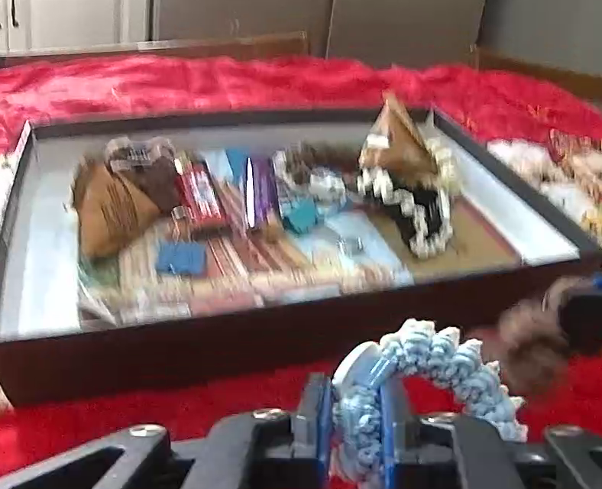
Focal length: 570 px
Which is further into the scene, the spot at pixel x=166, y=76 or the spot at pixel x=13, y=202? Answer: That would be the spot at pixel x=166, y=76.
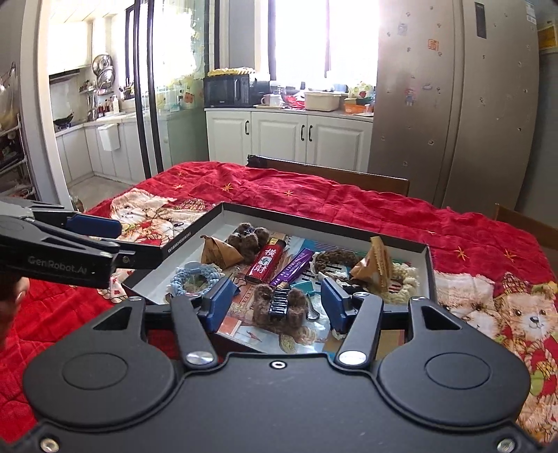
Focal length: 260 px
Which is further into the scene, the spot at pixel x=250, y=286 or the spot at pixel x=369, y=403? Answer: That would be the spot at pixel x=250, y=286.
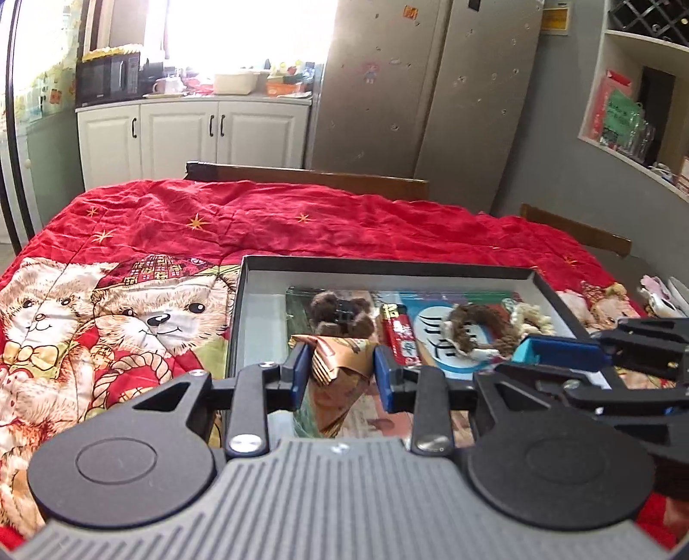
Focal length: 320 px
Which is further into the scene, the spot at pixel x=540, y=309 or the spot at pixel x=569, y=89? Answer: That would be the spot at pixel x=569, y=89.
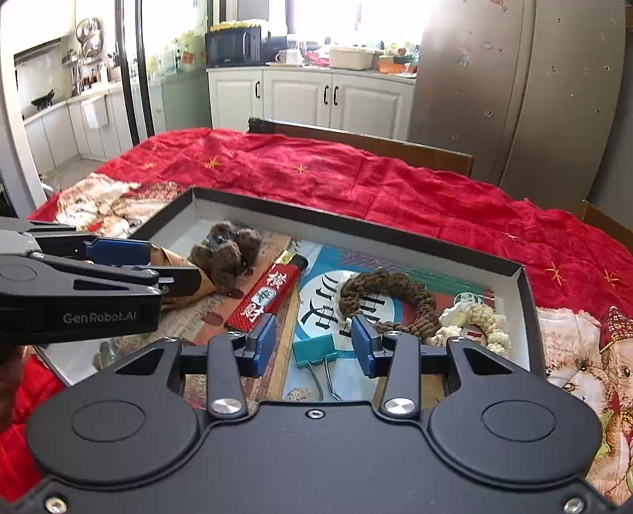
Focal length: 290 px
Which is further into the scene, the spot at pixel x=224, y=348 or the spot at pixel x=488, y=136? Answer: That would be the spot at pixel x=488, y=136.
